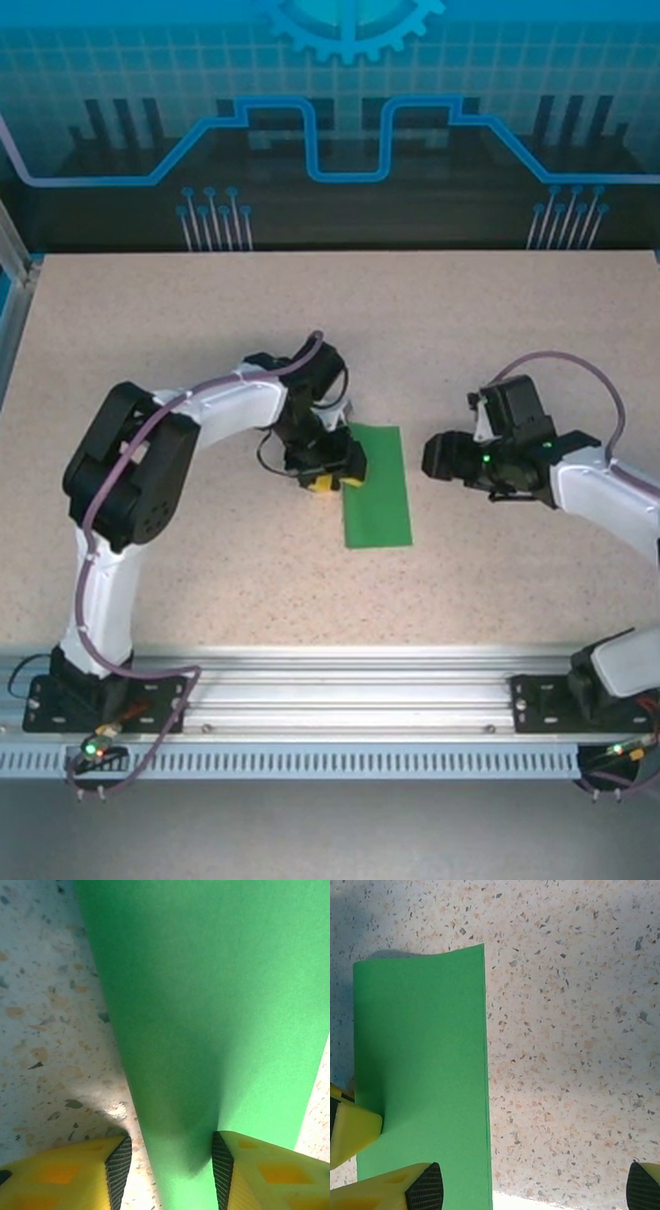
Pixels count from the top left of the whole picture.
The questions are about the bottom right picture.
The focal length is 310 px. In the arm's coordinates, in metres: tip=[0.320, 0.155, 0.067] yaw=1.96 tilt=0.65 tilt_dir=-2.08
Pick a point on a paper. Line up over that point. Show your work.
Paper: at (425, 1045)
Going straight down, the gripper lands at: (587, 1140)
Offset right in the picture ≈ -0.095 m
Offset up in the picture ≈ 0.050 m
Picture right, in the arm's axes = (cos(yaw), sin(yaw)) = (cos(1.96), sin(1.96)) = (-0.379, 0.925)
Picture up, in the arm's axes = (-sin(yaw), cos(yaw)) = (-0.925, -0.379)
Move = offset right · picture right + offset up · picture up = -0.095 · (-0.379, 0.925) + 0.050 · (-0.925, -0.379) = (-0.010, -0.107) m
Target = tip + move = (0.320, 0.155) + (-0.010, -0.107) = (0.310, 0.048) m
Distance to move = √((-0.010)² + (-0.107)²) = 0.107 m
Lined up before moving (within 0.02 m)? 0.107 ≥ 0.02, so no
